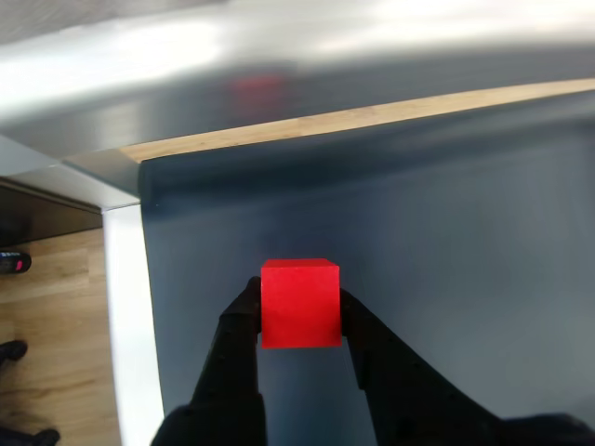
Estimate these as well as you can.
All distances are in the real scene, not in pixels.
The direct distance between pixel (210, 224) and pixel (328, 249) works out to 6.3 centimeters.
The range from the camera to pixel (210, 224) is 21.9 centimeters.
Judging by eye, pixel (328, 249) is 21.6 centimeters from the camera.
